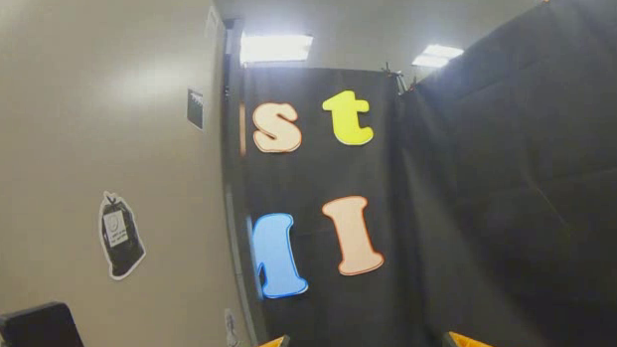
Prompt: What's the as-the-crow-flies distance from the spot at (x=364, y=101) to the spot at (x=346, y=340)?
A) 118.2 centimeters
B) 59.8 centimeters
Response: A)

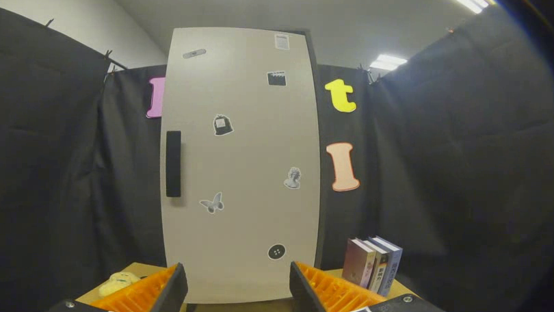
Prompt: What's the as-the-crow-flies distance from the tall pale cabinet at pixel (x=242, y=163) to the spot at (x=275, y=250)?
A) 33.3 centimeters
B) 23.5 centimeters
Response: B)

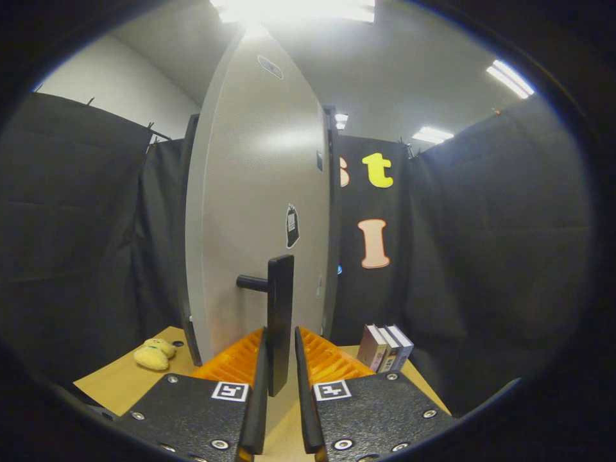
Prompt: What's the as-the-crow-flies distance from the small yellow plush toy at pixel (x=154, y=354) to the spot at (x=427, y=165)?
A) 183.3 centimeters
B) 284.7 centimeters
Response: A)

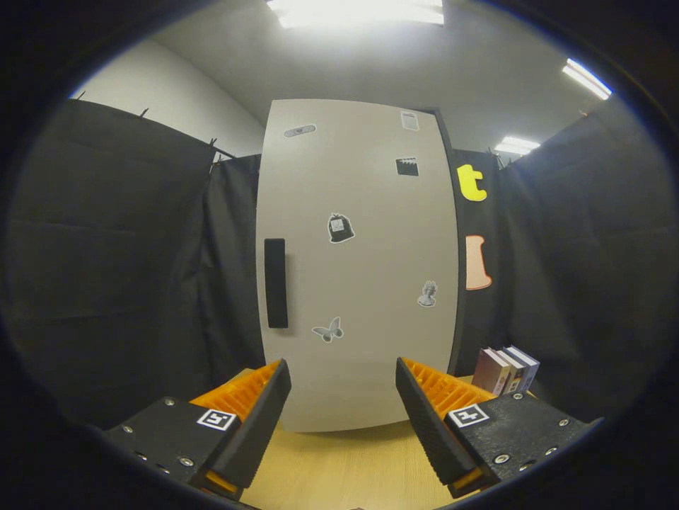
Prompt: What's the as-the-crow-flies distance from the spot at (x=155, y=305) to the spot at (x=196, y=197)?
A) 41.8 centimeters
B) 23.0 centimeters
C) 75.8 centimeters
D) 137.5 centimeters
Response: C)

